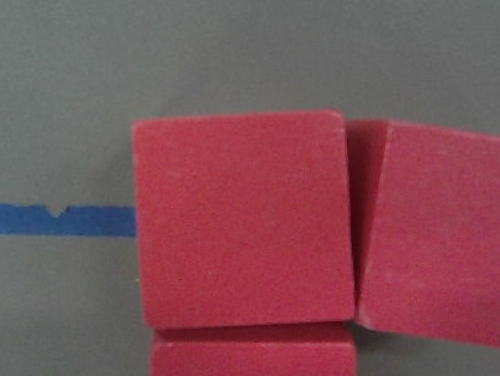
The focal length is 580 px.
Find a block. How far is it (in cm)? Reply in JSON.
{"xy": [243, 194], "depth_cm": 14.0}
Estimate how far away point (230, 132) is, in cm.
14.0
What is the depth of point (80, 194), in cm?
18.8
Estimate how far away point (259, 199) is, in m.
0.140
